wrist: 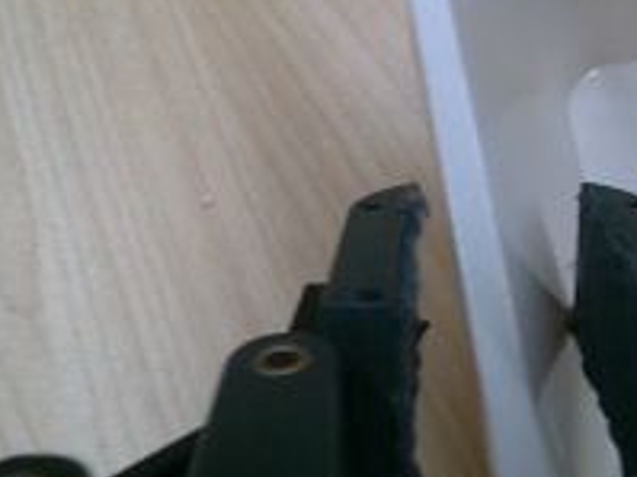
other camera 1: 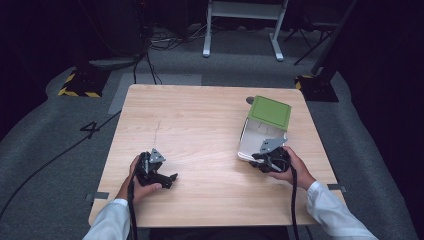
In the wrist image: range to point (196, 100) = 15.9 cm
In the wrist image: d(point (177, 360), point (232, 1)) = 8.3 cm
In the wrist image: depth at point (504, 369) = 7.4 cm
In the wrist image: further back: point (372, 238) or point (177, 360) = point (177, 360)
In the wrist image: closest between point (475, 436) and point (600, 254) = point (600, 254)
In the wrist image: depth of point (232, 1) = 16.6 cm
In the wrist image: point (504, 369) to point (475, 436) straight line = 7.0 cm
